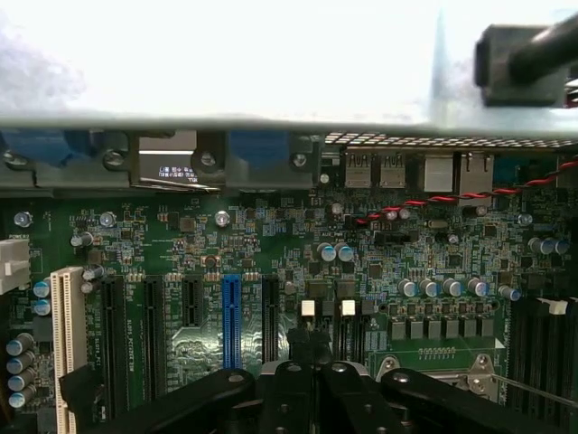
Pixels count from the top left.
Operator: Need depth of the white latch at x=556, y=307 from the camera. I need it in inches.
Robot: Close to 7.3 inches.
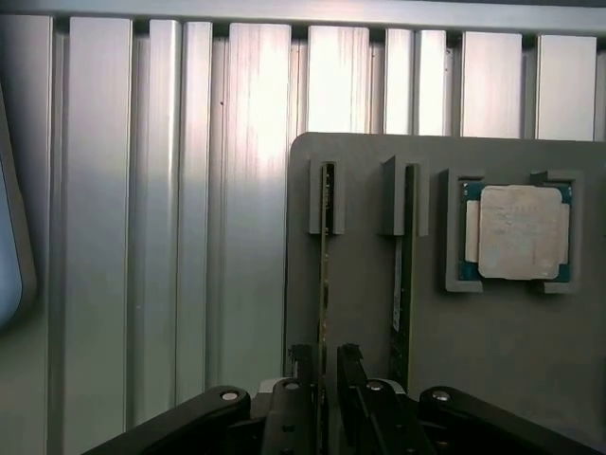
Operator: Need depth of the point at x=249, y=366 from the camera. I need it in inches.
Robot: Close to 7.4 inches.
